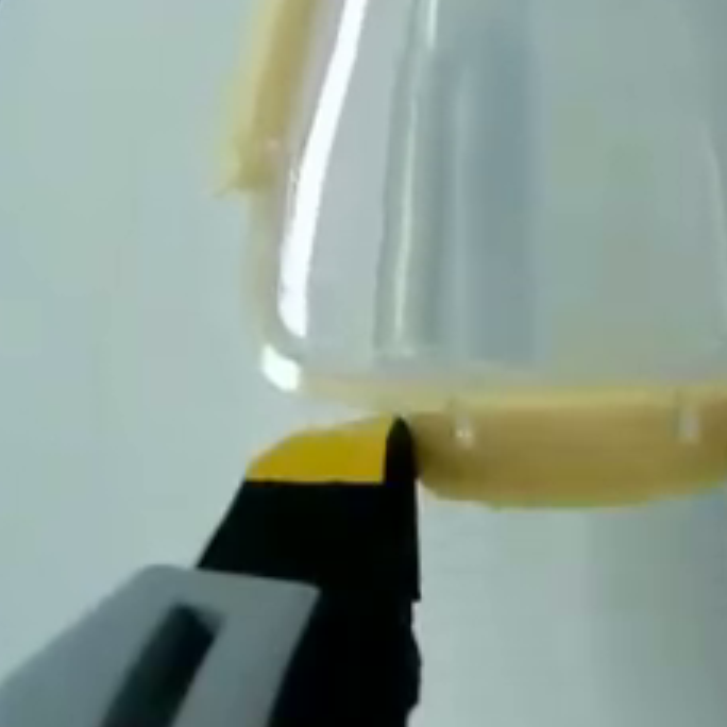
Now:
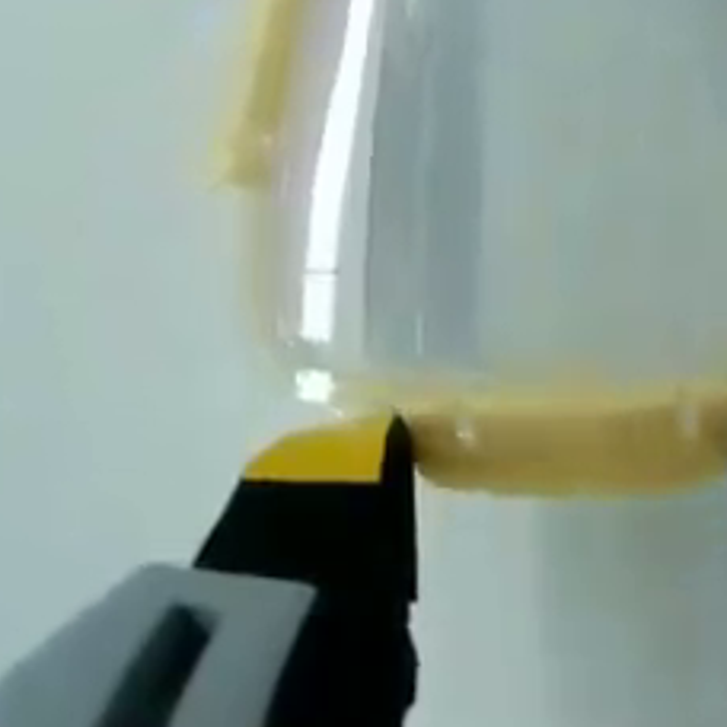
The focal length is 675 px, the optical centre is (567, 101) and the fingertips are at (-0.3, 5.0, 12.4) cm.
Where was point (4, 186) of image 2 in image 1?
[46, 202]
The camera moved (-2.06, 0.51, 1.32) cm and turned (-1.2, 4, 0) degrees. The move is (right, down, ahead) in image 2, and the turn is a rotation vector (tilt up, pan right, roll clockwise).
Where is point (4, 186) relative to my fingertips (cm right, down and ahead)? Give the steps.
In image 1: (46, 202)
Lens distortion: too large to triangulate
Depth ≈ 20.1 cm
Right of the camera ≈ -22.9 cm
Down from the camera ≈ 3.4 cm
Offset = (right, down, depth) - fingertips = (-22.9, 3.4, 20.1) - (-0.3, 5.0, 12.4) = (-22.6, -1.6, 7.7) cm
Between the fingers? no
